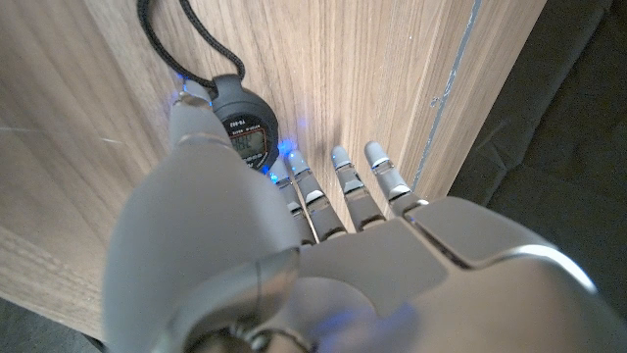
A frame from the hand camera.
Prompt: How far into the scene is the black stopwatch, counting from the camera in mm? A rough figure will do.
Response: 132

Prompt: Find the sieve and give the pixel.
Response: not visible

